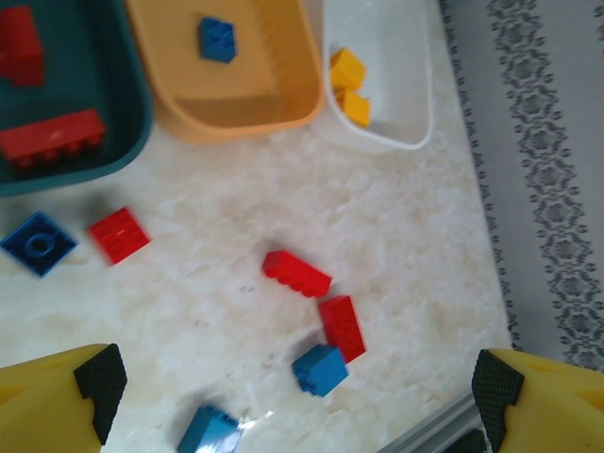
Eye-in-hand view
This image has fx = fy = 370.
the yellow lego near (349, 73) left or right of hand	Right
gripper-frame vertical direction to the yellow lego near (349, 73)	Up
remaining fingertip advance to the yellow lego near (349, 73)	0.390 m
